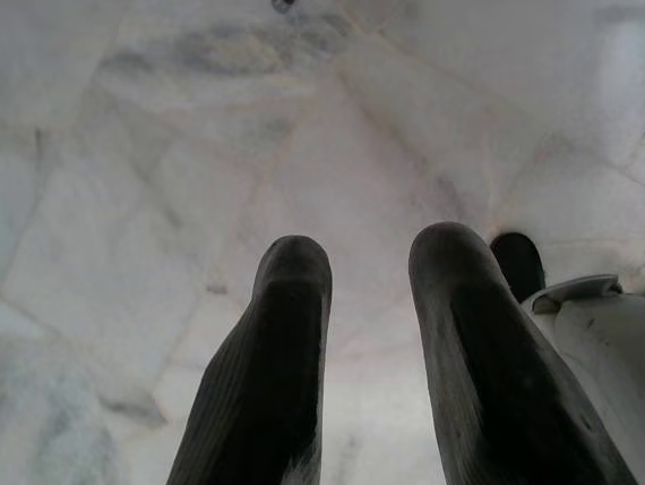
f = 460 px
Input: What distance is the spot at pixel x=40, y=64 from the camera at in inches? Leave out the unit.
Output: 31.2
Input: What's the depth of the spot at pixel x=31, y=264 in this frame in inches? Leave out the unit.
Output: 30.4
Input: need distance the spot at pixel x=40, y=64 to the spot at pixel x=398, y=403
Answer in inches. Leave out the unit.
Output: 31.5
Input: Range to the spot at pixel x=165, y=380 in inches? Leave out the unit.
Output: 28.6
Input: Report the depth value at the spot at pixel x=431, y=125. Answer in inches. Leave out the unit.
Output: 25.0
